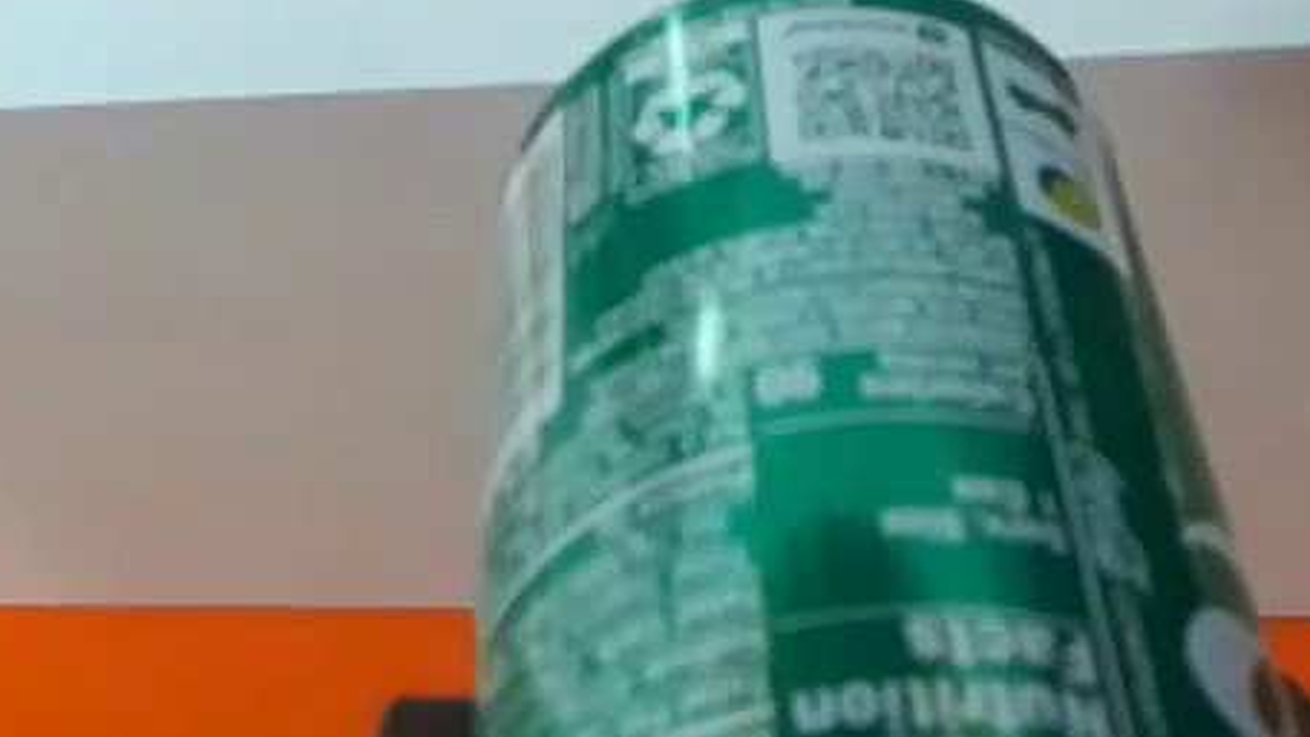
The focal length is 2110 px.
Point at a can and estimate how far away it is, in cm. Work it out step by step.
Location: (862, 450)
Endpoints: (475, 711), (1251, 601)
Size in the image = sqrt((1251 - 475)^2 + (711 - 601)^2) = 784 px
True size ≈ 5.1 cm
Depth = focal length * true size / size in the image = 2110 * 5.1 / 784 = 13.7 cm
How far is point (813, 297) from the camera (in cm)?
14.5
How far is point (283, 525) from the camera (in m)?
0.444
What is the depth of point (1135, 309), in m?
0.156
